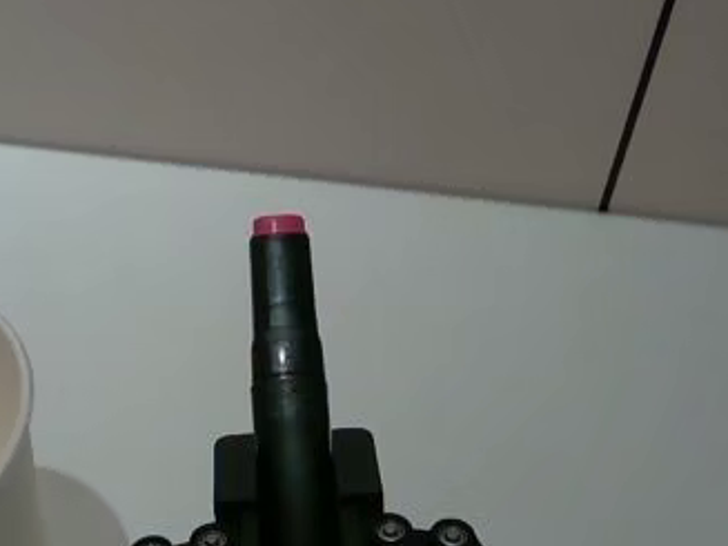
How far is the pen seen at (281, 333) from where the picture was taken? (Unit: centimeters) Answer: Around 17.0 centimeters.
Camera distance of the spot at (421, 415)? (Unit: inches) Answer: Around 13.9 inches.
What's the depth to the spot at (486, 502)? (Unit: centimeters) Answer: Around 33.1 centimeters.
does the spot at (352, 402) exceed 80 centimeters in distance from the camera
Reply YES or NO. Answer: NO.
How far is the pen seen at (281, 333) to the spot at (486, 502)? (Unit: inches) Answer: Around 7.3 inches.
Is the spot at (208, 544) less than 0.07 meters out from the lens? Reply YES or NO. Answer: NO.
